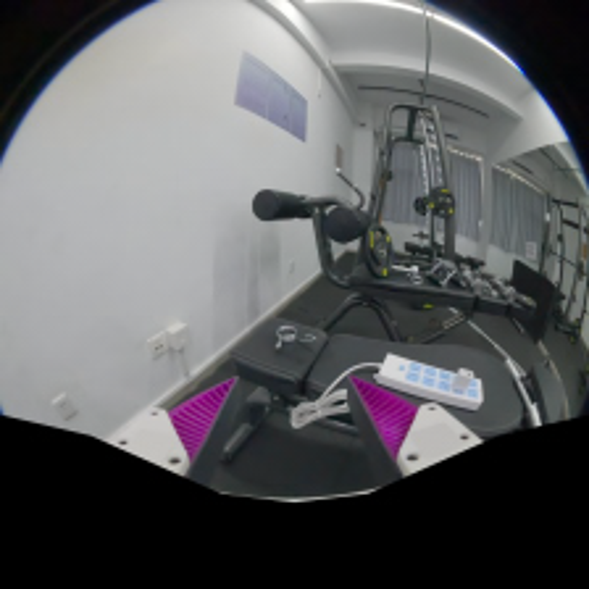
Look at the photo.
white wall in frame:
Yes
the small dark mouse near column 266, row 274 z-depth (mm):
Not found
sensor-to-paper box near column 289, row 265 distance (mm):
Paper box not found
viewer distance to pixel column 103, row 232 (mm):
517
